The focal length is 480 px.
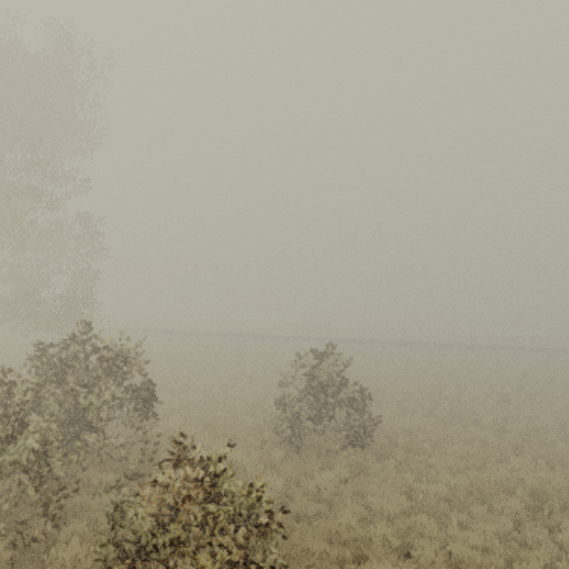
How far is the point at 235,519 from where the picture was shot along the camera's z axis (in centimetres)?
688

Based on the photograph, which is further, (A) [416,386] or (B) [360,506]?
(A) [416,386]

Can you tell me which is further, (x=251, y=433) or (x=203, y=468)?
(x=251, y=433)

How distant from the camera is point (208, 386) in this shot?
22.3 m

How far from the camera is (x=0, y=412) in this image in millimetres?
7951

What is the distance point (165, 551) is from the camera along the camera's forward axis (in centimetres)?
602

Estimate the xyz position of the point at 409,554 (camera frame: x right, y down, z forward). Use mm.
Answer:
(2213, 4939, 9985)

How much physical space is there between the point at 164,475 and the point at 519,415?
17.9m

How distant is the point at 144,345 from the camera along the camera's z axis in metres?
32.3

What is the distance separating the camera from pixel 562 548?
34.5ft

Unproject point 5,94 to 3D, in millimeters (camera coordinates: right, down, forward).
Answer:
(-14442, -9788, 22509)

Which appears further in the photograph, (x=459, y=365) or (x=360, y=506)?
(x=459, y=365)

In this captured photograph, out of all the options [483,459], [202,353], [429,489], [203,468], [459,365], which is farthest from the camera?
[459,365]

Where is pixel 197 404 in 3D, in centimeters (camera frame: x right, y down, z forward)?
(-351, 458, 1915)

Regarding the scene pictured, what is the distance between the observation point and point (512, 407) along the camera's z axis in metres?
20.2

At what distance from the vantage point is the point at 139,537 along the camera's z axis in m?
6.81

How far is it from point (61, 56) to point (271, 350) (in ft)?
76.7

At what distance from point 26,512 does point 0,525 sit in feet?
5.68

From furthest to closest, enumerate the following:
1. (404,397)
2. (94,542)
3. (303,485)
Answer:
1. (404,397)
2. (303,485)
3. (94,542)

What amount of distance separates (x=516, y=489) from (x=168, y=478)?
988 centimetres
